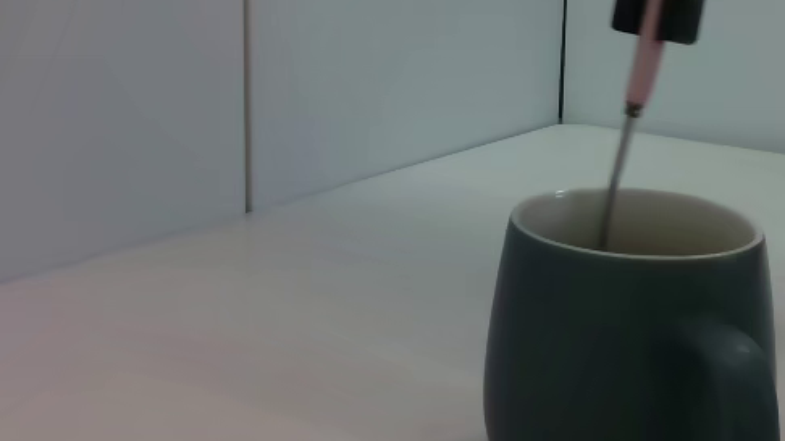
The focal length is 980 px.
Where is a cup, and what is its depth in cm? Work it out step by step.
Position in the image: (624, 351)
Edge pixels: (488, 334), (772, 334)
Apparent size = 772 - 488 = 284 px
Physical size ≈ 8.4 cm
Distance from the camera = focal length × physical size / apparent size = 980 × 8.4 / 284 = 29.0 cm
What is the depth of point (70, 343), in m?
0.425
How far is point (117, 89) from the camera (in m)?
0.526
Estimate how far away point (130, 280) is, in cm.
50.1
